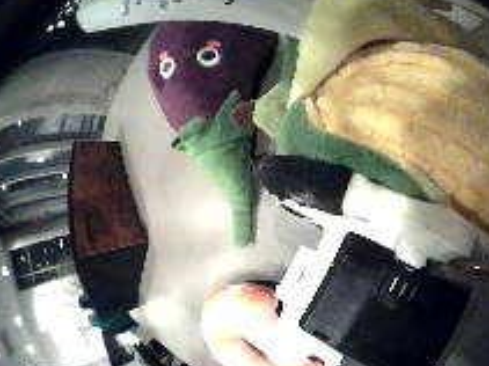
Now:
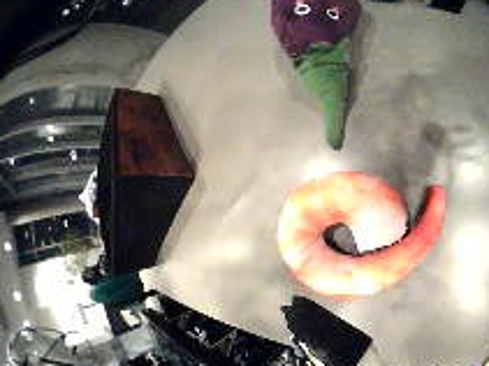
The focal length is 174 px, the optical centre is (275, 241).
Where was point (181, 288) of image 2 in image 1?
[160, 334]
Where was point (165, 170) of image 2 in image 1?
[119, 244]
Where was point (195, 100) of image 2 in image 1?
[139, 159]
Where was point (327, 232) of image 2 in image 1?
hidden
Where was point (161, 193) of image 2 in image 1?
[120, 261]
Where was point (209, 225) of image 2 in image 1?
[166, 290]
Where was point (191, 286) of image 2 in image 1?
[165, 334]
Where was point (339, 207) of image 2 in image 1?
[237, 328]
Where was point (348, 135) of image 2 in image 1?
[257, 229]
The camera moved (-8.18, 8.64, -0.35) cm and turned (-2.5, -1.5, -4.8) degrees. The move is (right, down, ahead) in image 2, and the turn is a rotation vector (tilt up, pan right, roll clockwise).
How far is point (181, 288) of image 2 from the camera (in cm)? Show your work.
In image 1: (160, 334)
Lens distortion: too large to triangulate
Depth by eye ≈ 39.5 cm
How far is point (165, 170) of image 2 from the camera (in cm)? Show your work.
In image 1: (119, 244)
Lens distortion: too large to triangulate
Depth by eye ≈ 24.2 cm
